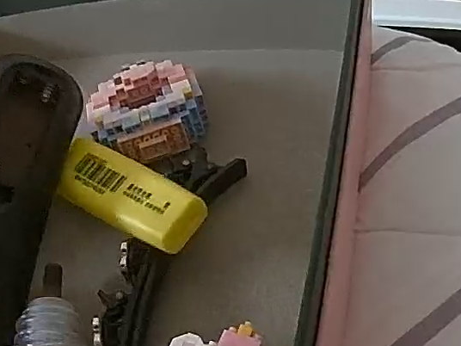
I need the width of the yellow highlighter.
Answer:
2.3 centimeters or so.
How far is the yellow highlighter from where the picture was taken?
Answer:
I'd say 18.4 centimeters.
